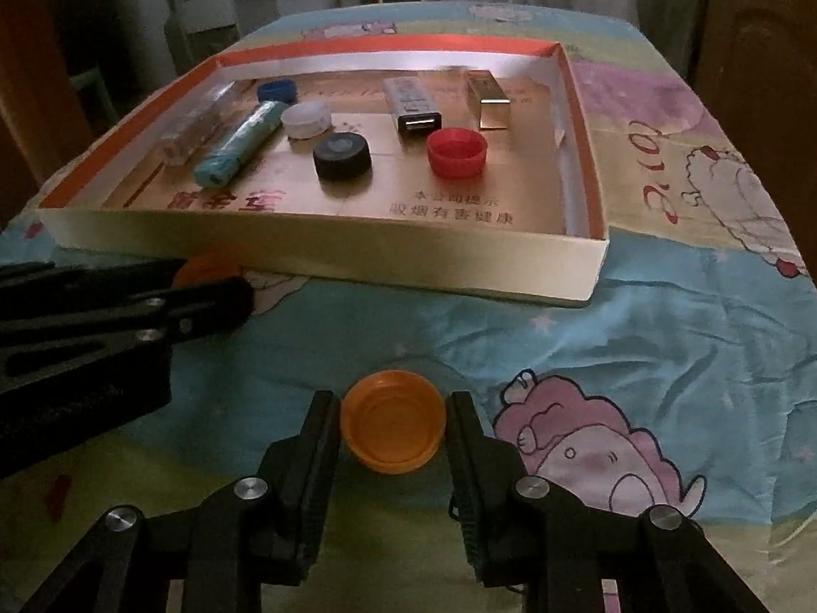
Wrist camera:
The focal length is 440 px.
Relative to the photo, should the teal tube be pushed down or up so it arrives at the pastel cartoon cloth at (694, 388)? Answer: Down
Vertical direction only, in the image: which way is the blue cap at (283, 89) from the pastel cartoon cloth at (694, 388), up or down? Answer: Up
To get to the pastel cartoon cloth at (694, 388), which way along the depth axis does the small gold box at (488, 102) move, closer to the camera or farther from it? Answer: Closer
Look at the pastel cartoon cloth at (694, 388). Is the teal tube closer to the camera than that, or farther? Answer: Farther
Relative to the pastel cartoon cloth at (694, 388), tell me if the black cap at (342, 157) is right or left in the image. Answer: Left
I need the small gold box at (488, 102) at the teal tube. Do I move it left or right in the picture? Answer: Left
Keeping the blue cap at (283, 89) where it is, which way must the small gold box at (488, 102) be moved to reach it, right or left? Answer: Left
